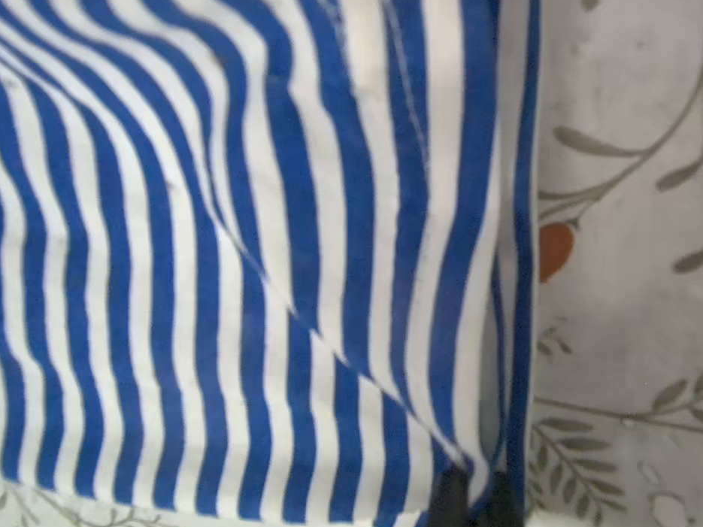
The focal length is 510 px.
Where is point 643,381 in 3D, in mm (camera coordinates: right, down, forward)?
(51, 20, 82)

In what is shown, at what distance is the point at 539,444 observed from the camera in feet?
0.310

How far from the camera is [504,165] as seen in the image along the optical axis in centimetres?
7.8

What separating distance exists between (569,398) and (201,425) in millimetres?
80

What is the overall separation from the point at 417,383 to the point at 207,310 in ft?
0.151

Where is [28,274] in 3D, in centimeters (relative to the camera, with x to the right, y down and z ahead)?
(-6.5, 0.1, 12.6)

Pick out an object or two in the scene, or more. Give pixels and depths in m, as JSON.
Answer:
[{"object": "hem", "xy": [508, 242], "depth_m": 0.082}]

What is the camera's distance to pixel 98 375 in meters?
0.131

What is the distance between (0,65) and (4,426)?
85 mm

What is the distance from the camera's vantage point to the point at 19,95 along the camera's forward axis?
106 mm

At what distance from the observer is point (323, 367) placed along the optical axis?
108mm

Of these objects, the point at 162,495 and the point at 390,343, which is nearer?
the point at 390,343

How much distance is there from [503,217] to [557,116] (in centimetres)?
1.8

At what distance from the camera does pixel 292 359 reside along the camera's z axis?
0.110m

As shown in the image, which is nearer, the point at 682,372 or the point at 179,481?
the point at 682,372

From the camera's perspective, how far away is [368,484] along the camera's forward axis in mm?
111

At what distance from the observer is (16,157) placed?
0.371ft

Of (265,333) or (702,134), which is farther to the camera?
(265,333)
